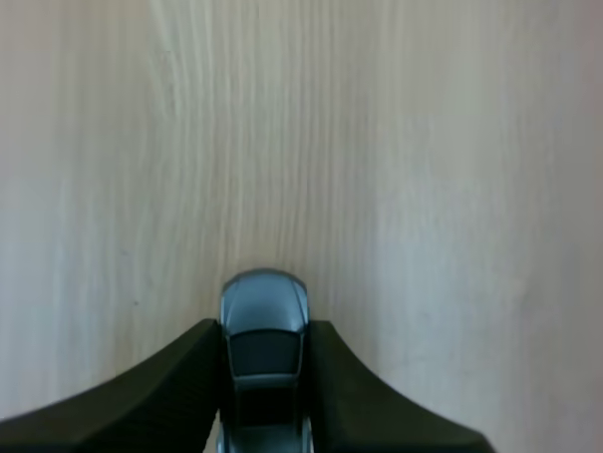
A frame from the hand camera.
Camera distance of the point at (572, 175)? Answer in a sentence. The point at (572, 175) lies at roughly 0.149 m from the camera.
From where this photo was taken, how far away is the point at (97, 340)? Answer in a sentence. The point at (97, 340) appears at a camera distance of 0.128 m.
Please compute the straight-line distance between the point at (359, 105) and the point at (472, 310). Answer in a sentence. The actual distance between the point at (359, 105) and the point at (472, 310) is close to 0.087 m.
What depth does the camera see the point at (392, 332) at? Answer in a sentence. The distance between the lens and the point at (392, 332) is 0.137 m.
